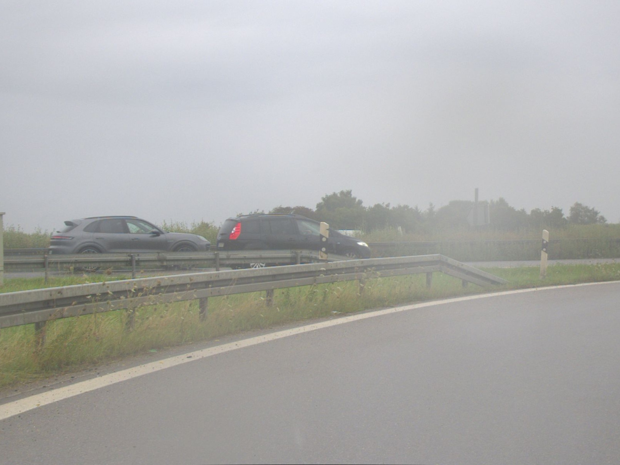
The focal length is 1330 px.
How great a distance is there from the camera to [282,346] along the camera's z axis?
1451 cm

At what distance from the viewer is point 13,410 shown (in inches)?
376

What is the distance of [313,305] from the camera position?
1917 cm

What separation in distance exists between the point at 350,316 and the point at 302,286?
31.2 inches

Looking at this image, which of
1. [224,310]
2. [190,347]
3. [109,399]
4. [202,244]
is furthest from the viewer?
[202,244]

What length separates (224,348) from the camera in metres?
14.2

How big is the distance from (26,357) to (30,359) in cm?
38

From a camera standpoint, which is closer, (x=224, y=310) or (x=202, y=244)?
(x=224, y=310)

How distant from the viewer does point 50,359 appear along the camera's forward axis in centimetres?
1188

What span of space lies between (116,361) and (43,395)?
223 centimetres

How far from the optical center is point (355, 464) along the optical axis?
26.4 ft

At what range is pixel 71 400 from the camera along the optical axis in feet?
33.7

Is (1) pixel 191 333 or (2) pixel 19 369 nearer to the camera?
(2) pixel 19 369

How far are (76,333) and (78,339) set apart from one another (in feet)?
0.49

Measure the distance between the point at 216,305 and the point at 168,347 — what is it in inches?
104

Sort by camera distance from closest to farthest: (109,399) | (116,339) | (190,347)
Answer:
(109,399)
(116,339)
(190,347)

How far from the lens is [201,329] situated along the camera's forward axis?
15132mm

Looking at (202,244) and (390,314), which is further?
(202,244)

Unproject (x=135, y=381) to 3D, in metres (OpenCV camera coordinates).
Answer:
(-1.50, 1.27, 11.43)

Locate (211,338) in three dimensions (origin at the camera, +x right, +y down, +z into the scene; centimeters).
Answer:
(-112, 120, 1507)

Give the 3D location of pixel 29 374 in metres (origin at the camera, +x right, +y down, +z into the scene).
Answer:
(-2.39, 1.20, 11.31)

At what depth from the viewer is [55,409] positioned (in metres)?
9.75

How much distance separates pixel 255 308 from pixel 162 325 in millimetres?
2953
